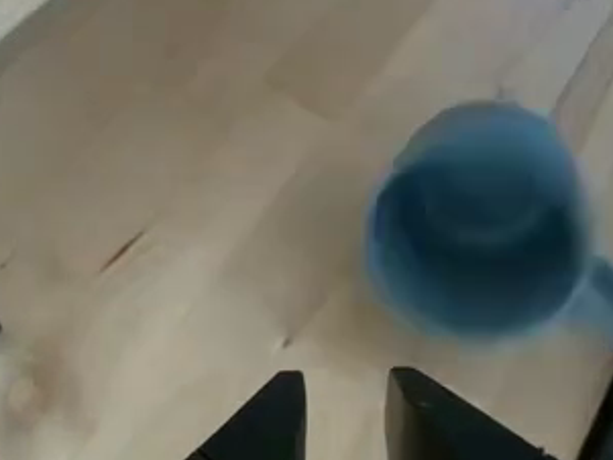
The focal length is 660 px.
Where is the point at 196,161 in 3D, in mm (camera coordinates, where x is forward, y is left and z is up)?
(334, 56, 34)

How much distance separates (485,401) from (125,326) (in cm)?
17.3

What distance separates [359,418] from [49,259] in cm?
16.0

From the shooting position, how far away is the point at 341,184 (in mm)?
346

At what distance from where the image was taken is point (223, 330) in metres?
0.300

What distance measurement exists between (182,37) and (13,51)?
0.630 ft

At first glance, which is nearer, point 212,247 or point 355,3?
point 212,247

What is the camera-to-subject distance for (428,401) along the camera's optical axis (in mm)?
90

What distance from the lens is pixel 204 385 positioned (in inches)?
11.35

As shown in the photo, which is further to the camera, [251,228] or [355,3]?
[355,3]

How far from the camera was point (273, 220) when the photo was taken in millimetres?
330

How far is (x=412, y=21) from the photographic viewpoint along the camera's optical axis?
1.321 feet

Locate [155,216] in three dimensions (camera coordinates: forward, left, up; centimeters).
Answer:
(31.7, 7.3, 0.6)

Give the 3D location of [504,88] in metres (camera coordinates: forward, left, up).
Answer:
(0.396, -0.113, 0.081)

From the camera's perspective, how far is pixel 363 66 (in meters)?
0.381

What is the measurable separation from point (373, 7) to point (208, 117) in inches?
5.01

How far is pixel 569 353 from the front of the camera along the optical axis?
1.097ft

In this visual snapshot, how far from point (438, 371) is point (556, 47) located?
0.736 ft

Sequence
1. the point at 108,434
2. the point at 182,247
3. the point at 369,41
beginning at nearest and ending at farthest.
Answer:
the point at 108,434 → the point at 182,247 → the point at 369,41

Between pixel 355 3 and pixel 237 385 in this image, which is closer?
pixel 237 385

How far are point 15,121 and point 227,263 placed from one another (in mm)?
127

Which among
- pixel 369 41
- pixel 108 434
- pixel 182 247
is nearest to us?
pixel 108 434

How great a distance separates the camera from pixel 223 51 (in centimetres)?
36.5
